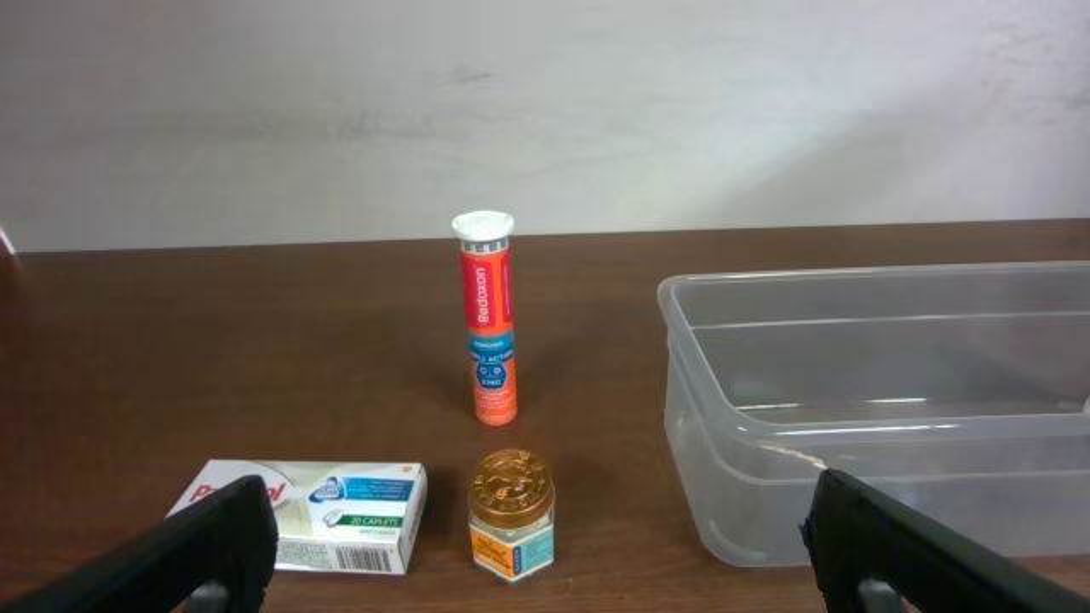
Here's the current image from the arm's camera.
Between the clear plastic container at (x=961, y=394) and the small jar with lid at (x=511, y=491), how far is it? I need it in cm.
Approx. 31.3 cm.

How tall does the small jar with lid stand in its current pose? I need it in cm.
Approx. 5.2 cm.

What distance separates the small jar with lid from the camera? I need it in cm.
Approx. 24.6 cm.

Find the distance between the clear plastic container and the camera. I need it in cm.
Approx. 36.2 cm.

